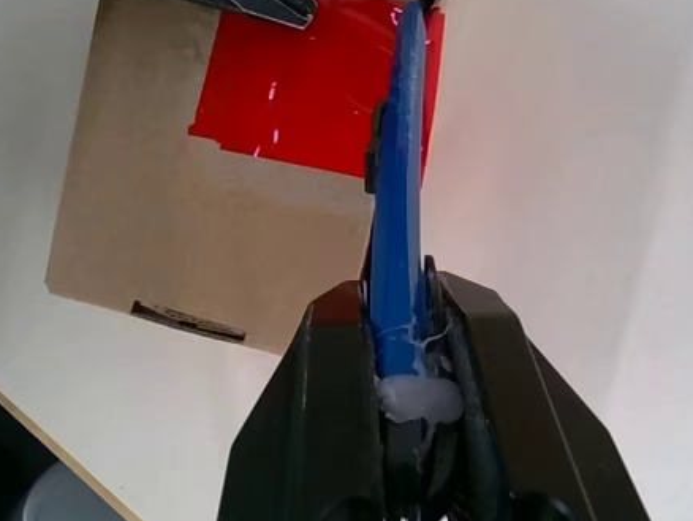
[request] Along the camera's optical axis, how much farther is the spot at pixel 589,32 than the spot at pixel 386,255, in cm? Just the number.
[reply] 13.2
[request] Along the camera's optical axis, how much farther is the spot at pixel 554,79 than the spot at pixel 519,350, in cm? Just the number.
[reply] 14.1
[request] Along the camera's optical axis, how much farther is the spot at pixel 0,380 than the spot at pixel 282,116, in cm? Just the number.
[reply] 9.2
